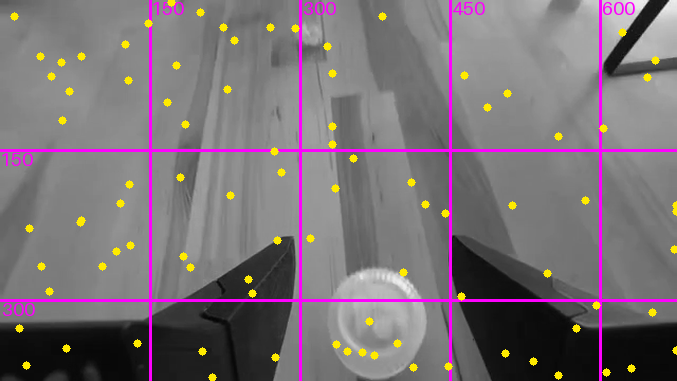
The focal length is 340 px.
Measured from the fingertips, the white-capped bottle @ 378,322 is 0.9 inches away.
